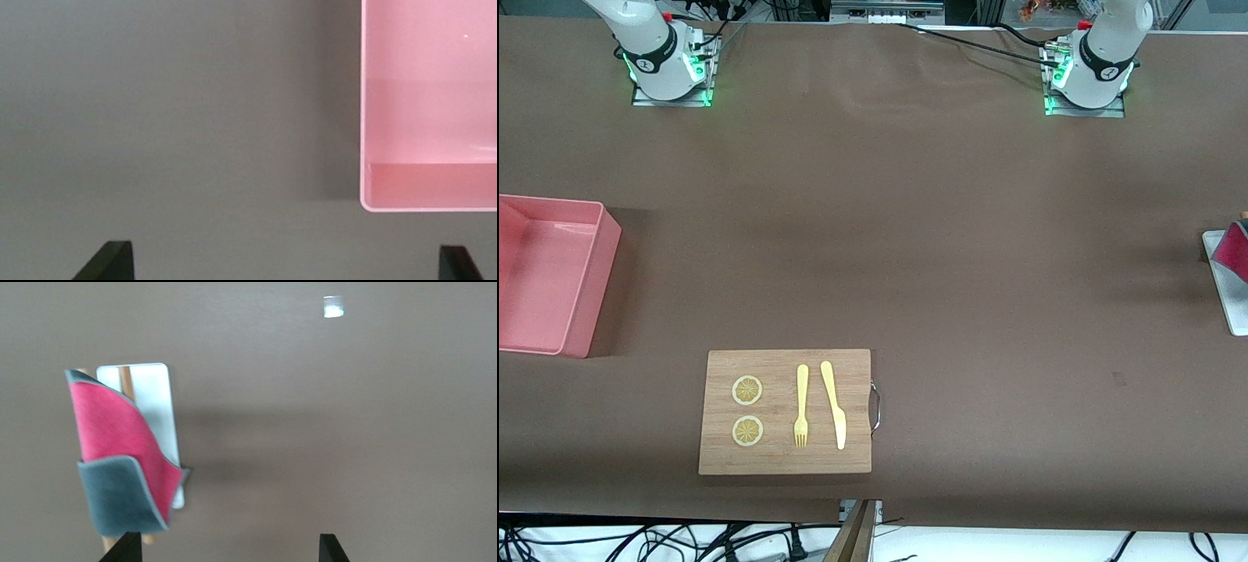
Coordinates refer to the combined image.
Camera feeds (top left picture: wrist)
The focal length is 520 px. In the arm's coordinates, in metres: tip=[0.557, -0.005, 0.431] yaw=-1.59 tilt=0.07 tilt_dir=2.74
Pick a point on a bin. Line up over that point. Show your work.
Bin: pixel (496, 192)
Going straight down, the gripper lands at: (322, 50)
Error right in the picture ≈ 0.184 m
Error up in the picture ≈ -0.142 m
Picture right, in the arm's axes = (cos(yaw), sin(yaw)) = (cos(-1.59), sin(-1.59)) = (-0.019, -1.000)
Picture up, in the arm's axes = (-sin(yaw), cos(yaw)) = (1.000, -0.019)
Move = error right × picture right + error up × picture up = 0.184 × (-0.019, -1.000) + (-0.142) × (1.000, -0.019) = (-0.145, -0.181) m
Target = tip + move = (0.557, -0.005) + (-0.145, -0.181) = (0.412, -0.186) m
Distance to move = √((-0.145)² + (-0.181)²) = 0.232 m
Lined up to begin with (within 0.02 m)? 0.232 ≥ 0.02, so no
